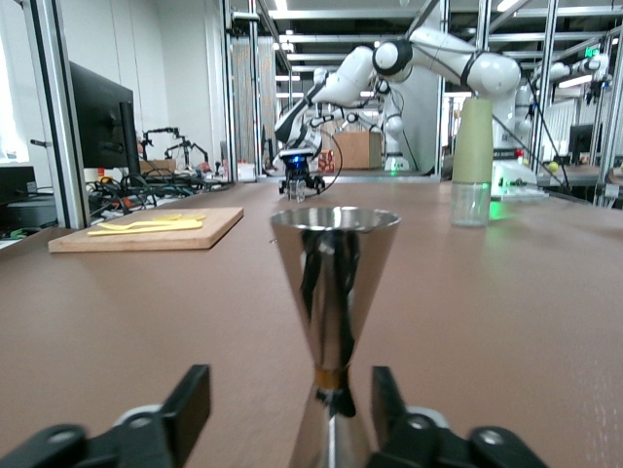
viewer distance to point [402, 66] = 1115 millimeters
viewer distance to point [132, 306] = 357 millimeters
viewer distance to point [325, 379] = 147 millimeters
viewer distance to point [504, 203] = 1026 millimeters
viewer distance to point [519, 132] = 1122 millimeters
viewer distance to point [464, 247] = 568 millimeters
